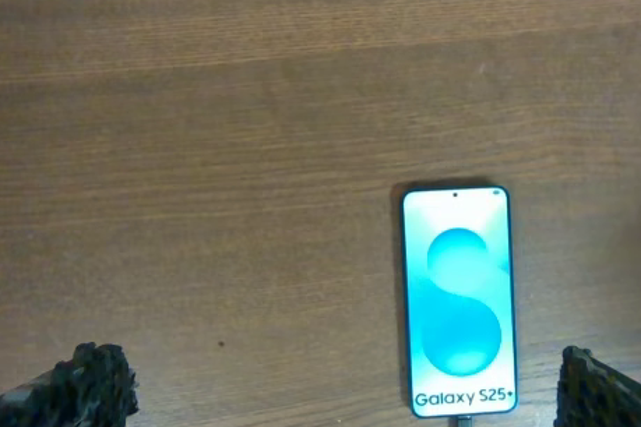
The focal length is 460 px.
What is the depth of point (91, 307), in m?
0.308
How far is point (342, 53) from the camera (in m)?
0.318
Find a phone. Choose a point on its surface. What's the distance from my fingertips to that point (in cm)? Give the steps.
Where the fingertips would meet: pixel (348, 374), depth ≈ 9.5 cm
Phone: pixel (455, 219), depth ≈ 31.1 cm
Forward = object depth - fingertip depth = 31.1 - 9.5 = 21.6 cm
Right of the fingertips ≈ 7.1 cm
Down from the fingertips ≈ -3.0 cm
Total distance = √(forward² + right² + down²) = √(21.6² + 7.1² + (-3.0)²) = 22.9 cm
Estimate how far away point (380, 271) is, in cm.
31.9
